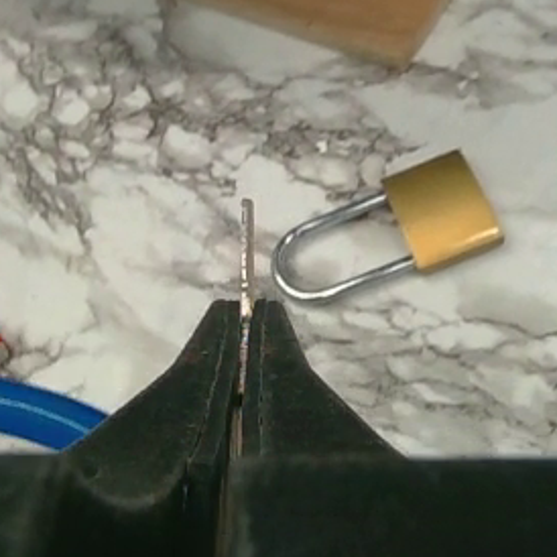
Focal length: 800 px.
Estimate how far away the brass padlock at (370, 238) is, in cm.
40.9
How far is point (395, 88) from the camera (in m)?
0.47
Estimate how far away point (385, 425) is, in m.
0.37
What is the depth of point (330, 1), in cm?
49.7
